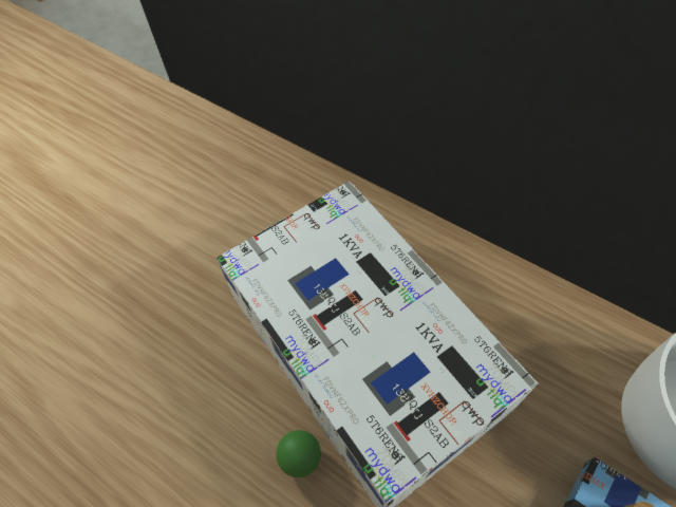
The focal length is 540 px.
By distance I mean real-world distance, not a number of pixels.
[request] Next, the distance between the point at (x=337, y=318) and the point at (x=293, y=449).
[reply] 116 millimetres
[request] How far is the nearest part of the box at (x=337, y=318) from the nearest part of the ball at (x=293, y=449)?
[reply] 11 millimetres
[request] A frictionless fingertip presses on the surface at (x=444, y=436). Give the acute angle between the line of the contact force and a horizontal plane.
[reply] 90 deg
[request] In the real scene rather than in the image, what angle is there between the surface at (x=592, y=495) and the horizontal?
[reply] 0 deg
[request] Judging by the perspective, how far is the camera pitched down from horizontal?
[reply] 59 deg
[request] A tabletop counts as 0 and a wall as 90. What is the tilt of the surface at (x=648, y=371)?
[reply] 88 deg
